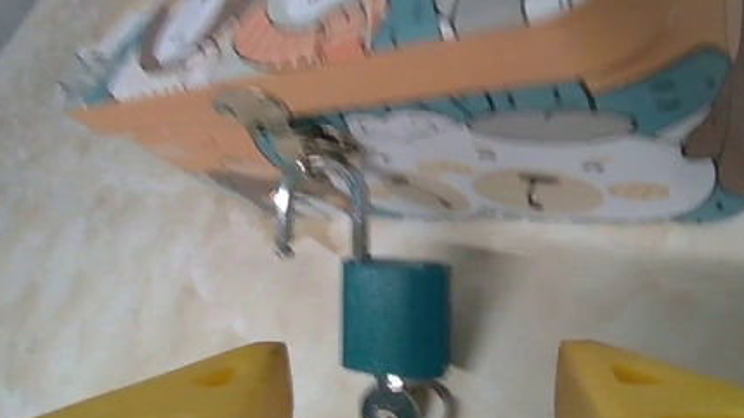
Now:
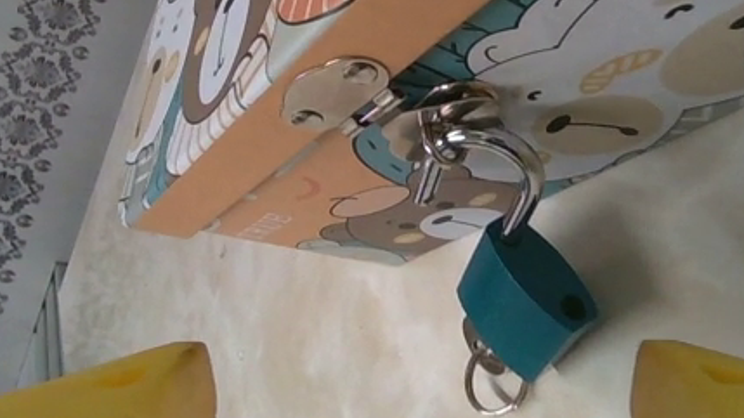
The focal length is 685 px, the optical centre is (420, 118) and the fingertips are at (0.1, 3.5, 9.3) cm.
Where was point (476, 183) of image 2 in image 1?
[332, 189]
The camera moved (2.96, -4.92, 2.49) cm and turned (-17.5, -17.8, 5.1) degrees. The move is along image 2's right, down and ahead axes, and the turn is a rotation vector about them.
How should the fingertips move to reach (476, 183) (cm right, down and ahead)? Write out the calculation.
Same point in image 1: (332, 189)
Lens distortion: small
Without the rotation = (332, 189) rotated by (17.5, 17.8, -5.1) degrees = (546, -26)
Parallax in y = -26 - 183 = -209 px
Pixels from centre = -26 - 118 = -144 px
Depth = (focal length · move down - pixels from centre · move ahead) / parallax = (685 · (-4.92) - (-144) · 2.49) / (-209) = (-3370.2 - (-358.56)) / (-209) = -3011.64 / (-209) = 14.4 cm
Right of the camera = (x - centre x) · depth / focal length = (476 - 420) · 14.4 / 685 = 1.2 cm
Down from the camera = (y - centre y) · depth / focal length = (183 - 118) · 14.4 / 685 = 1.4 cm
From the fingertips = (right, down, depth) - fingertips = (1.2, 1.4, 14.4) - (0.1, 3.5, 9.3) = (1.1, -2.1, 5.1) cm
If I closed now, would that point be between the fingertips? no
